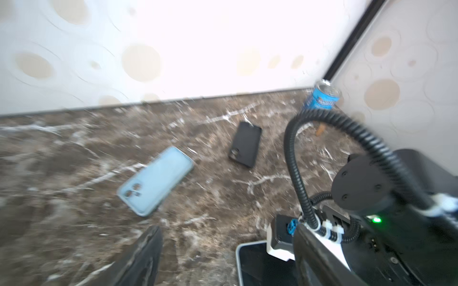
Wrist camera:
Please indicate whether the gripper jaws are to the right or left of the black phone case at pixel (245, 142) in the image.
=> Left.
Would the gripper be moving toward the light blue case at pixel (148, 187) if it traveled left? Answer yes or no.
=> Yes.
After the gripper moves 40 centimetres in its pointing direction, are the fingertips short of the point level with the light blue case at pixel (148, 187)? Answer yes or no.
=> No.
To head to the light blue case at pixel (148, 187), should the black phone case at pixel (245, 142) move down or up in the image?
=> Down.
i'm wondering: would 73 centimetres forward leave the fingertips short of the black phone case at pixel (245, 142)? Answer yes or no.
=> No.
